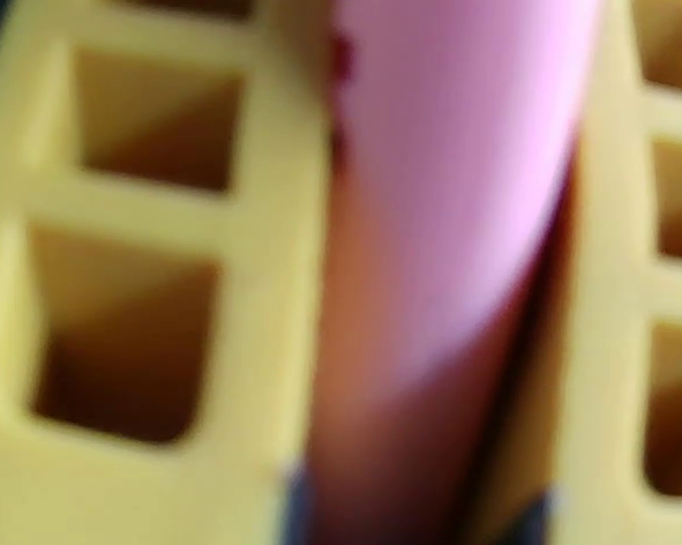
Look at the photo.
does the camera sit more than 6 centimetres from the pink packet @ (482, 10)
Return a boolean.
false
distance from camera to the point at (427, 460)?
4.2 centimetres
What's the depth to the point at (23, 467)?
3.2 centimetres
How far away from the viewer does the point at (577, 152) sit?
3.9 centimetres
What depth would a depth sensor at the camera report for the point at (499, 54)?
3.3 centimetres
